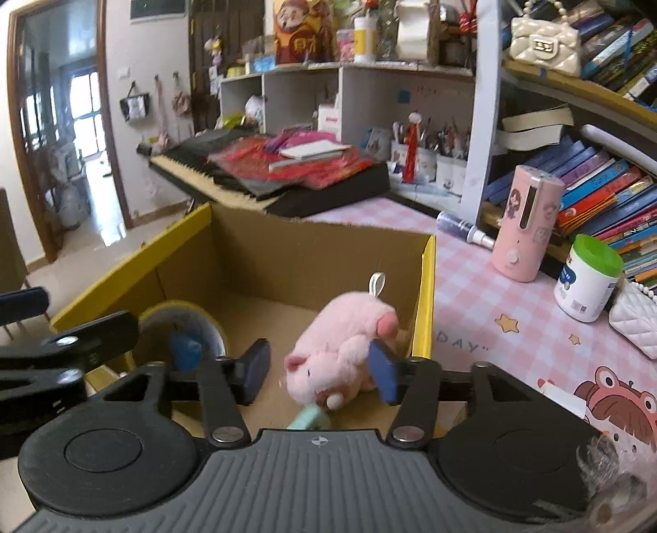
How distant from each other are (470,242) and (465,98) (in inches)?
18.83

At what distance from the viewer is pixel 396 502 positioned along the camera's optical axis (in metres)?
0.04

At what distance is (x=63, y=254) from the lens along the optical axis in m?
1.98

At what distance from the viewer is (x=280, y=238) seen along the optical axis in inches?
12.22

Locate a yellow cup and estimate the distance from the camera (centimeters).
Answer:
(180, 324), 24.7 centimeters

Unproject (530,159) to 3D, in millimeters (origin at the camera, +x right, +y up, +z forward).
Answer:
(399, 212, 446)

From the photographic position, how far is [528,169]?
0.35m

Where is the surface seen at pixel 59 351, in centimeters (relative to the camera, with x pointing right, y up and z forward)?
(-8.8, -2.7, 7.4)

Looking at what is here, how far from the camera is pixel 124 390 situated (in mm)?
71

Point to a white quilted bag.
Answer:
(636,324)

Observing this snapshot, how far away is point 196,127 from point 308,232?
95.15 inches

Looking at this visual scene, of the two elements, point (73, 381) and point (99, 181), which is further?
point (99, 181)

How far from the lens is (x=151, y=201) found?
2.26 m

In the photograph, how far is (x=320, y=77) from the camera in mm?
1015

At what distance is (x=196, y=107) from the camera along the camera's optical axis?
207.2cm

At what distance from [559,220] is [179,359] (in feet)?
2.05

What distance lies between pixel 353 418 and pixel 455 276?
0.27 m

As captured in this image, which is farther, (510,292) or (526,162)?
(526,162)

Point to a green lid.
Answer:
(598,253)

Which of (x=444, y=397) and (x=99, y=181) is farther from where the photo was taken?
(x=99, y=181)

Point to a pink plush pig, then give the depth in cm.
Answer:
[341, 348], 22.9 cm
